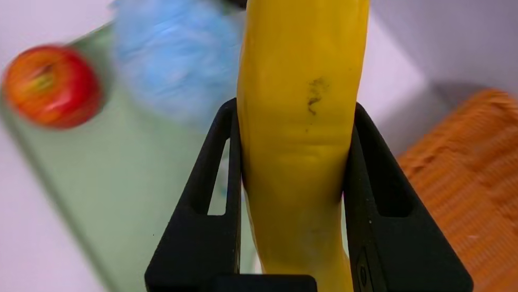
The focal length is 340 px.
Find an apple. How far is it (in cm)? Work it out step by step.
Pixel: (52, 87)
Edges: (29, 49), (74, 127)
Size in the image = √((74 - 29)² + (127 - 49)²) = 90 px
Real size ≈ 7.8 cm
Distance from the camera = focal length · real size / size in the image = 340 · 7.8 / 90 = 29.5 cm
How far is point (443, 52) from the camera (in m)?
0.378
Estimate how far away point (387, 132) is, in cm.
41.0
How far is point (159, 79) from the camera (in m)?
0.284
